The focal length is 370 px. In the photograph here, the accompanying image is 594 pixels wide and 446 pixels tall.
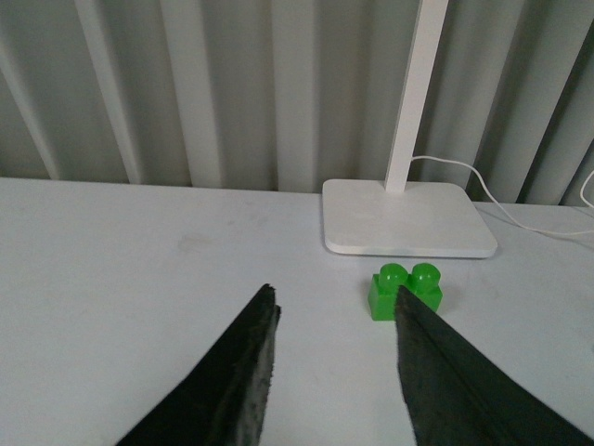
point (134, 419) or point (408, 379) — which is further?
point (134, 419)

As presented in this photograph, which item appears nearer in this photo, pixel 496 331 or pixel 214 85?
pixel 496 331

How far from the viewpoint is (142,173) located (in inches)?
25.44

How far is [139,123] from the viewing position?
23.79 inches

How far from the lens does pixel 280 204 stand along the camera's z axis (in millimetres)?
569

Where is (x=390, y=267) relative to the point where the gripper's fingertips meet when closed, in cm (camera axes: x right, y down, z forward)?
(8.1, 1.9, 25.9)

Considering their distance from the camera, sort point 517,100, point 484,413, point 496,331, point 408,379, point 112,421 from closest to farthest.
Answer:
point 484,413
point 408,379
point 112,421
point 496,331
point 517,100

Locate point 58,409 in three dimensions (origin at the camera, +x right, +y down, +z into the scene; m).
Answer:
(-0.200, 0.151, 0.307)

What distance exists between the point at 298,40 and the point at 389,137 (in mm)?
199

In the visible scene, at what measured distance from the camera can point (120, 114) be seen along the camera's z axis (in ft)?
1.888

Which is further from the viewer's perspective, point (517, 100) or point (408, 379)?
point (517, 100)

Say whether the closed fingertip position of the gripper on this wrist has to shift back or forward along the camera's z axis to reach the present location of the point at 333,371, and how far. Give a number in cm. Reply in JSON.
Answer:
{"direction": "forward", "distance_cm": 23.5}

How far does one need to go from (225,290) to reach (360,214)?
0.212m

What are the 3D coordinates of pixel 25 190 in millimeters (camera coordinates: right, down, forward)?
(-435, -60, 589)

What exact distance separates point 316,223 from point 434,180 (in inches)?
8.84

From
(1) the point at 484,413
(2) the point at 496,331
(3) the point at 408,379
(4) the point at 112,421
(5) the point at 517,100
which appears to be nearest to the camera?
(1) the point at 484,413

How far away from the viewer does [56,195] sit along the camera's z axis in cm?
57.8

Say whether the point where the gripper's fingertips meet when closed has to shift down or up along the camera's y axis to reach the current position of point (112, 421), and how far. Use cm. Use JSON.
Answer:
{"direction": "down", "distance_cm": 13.9}

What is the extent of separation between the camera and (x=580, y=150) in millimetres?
529

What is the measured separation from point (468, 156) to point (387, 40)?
21.0 centimetres

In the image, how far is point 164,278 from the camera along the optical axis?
1.433ft

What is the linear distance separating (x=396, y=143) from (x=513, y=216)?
0.705 feet

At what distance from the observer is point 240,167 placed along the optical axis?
25.51 inches

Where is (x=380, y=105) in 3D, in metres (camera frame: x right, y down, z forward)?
(0.129, -0.188, 0.565)

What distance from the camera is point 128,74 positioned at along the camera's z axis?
1.833 feet

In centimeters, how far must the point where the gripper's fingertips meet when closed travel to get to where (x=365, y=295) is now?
32.4

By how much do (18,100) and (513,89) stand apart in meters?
0.751
